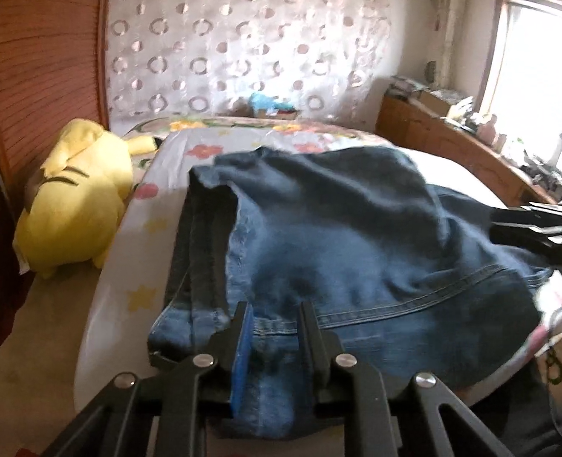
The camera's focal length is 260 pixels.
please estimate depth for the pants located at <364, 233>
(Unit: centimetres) Roughly 21 centimetres.
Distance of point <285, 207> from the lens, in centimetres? Its depth is about 23 centimetres.
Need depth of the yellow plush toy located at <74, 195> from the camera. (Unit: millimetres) It's 337 millimetres away.
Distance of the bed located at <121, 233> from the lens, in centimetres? Somewhere near 21 centimetres.
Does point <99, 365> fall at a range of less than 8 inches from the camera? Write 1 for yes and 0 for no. 1
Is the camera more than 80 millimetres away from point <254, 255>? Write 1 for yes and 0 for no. 1
